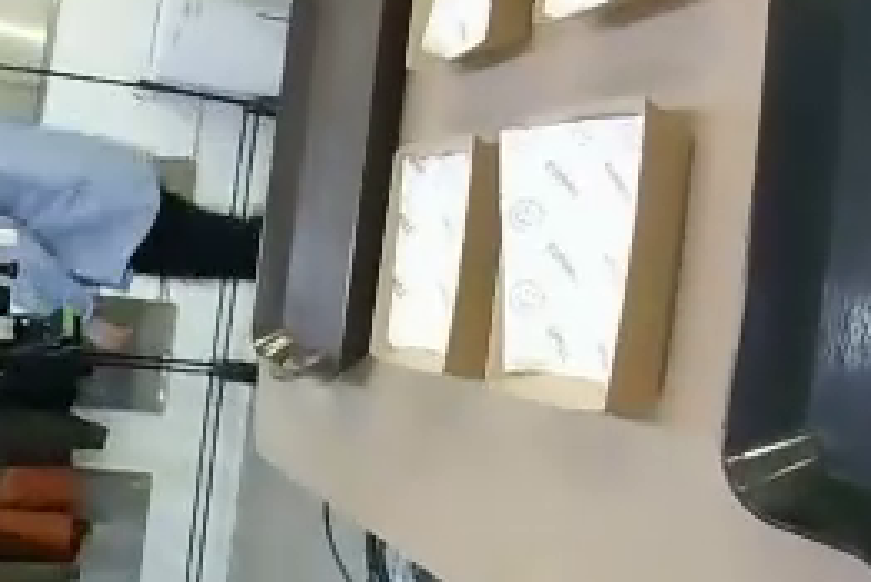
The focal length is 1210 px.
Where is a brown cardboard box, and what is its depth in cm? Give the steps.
Location: (593, 184)
Edge pixels: (582, 408), (596, 115)
Size in pixels = √((596 − 582)² + (408 − 115)²) = 293 px
Real size ≈ 14.5 cm
Depth = focal length × real size ÷ size in pixels = 1210 × 14.5 ÷ 293 = 59.9 cm
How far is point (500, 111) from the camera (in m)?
0.73
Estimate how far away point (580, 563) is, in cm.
58.9
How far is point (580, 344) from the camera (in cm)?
59.1
